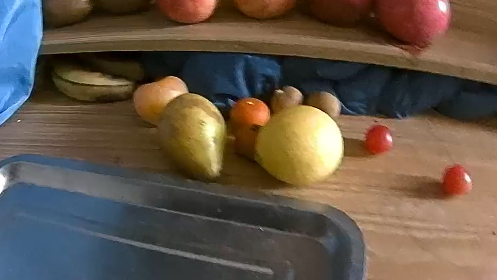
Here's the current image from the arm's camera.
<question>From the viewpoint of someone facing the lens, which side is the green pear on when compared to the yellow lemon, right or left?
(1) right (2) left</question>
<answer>1</answer>
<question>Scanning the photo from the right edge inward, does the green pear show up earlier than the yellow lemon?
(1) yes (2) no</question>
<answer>2</answer>
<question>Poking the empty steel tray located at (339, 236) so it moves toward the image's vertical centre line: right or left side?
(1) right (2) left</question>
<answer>1</answer>
